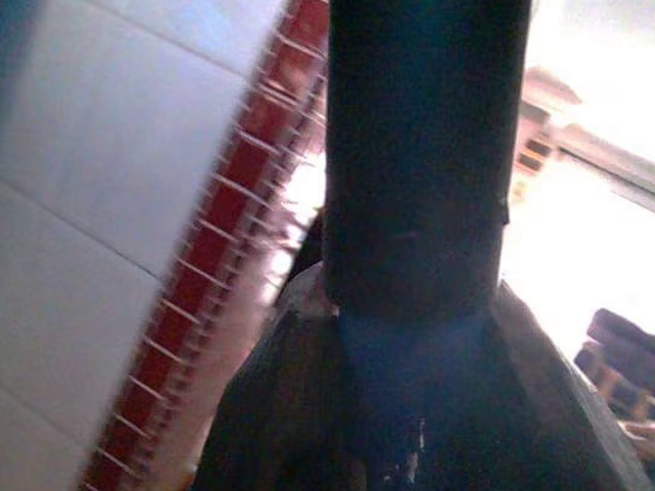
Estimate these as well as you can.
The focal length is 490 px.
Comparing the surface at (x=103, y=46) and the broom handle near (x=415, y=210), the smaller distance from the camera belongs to the broom handle near (x=415, y=210).
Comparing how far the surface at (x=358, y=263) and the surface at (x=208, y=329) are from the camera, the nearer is the surface at (x=358, y=263).
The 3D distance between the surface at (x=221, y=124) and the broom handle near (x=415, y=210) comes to 20 inches.
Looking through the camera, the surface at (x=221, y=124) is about 21 inches away.
